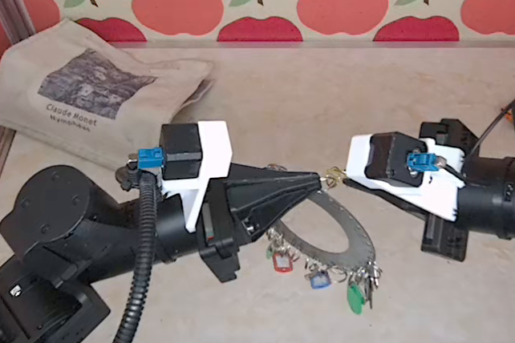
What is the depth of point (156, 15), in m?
1.229
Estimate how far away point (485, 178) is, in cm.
41.9
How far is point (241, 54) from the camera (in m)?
1.220
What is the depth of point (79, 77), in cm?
107.9
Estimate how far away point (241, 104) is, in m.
1.146
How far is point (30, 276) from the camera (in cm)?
46.2
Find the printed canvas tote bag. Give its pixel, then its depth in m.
(54, 82), 1.065 m
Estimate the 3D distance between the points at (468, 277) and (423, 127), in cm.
55.8
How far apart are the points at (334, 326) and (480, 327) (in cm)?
21.4
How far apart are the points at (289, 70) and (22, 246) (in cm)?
85.3
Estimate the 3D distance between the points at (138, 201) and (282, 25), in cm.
82.2
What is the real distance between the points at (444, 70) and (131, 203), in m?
0.873
